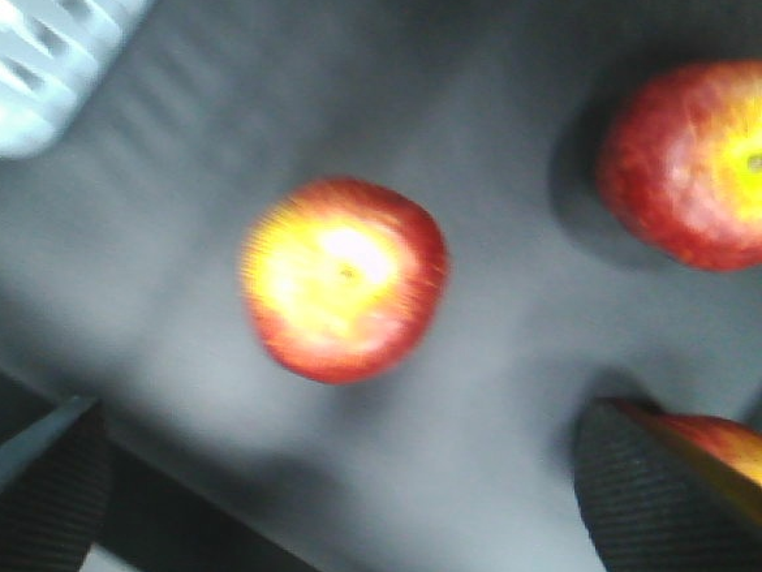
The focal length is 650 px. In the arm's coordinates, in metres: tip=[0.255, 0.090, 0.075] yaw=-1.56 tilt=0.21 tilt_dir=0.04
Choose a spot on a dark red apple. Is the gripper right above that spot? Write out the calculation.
Dark red apple: pixel (347, 262)
Going straight down, the gripper lands at: (342, 326)
Offset right in the image ≈ 0.001 m
Offset up in the image ≈ 0.021 m
Image right, in the arm's axes = (cos(yaw), sin(yaw)) = (cos(-1.56), sin(-1.56)) = (0.011, -1.000)
Image up, in the arm's axes = (-sin(yaw), cos(yaw)) = (1.000, 0.011)
Move = offset right * image right + offset up * image up = 0.001 * (0.011, -1.000) + 0.021 * (1.000, 0.011) = (0.021, -0.001) m
Goal = tip + move = (0.255, 0.090) + (0.021, -0.001) = (0.276, 0.089) m
Length of the move = sqrt(0.021^2 + (-0.001)^2) = 0.021 m
Lined up (within 0.02 m)? 0.021 >= 0.02, so no
